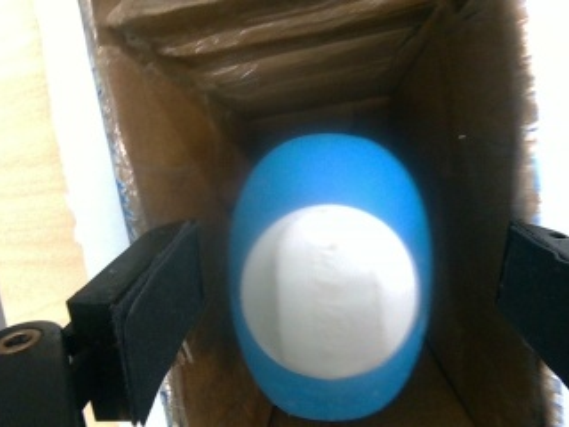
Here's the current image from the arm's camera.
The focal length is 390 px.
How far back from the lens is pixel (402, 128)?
Approx. 20.5 cm.

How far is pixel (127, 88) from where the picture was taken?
Approx. 10.7 cm.

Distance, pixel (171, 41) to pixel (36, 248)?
Approx. 25.2 cm.

